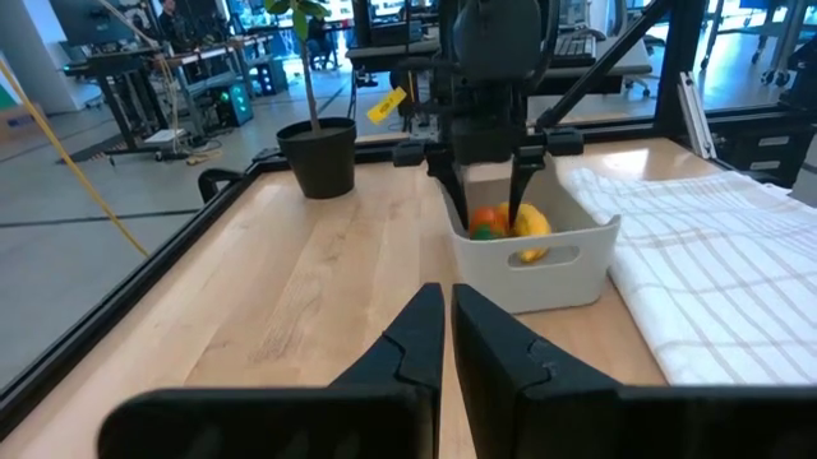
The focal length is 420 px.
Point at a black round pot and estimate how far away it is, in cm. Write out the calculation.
Pixel: (319, 153)
Edge pixels: (287, 158), (354, 158)
Span in pixels = 354 − 287 = 67 px
True span ≈ 9.6 cm
Depth = focal length × true span ÷ span in pixels = 420 × 9.6 ÷ 67 = 60.2 cm
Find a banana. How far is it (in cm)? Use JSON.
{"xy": [531, 225], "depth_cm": 40.3}
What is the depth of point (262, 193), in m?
0.673
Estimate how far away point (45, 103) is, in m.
4.829
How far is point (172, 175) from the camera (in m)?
3.333
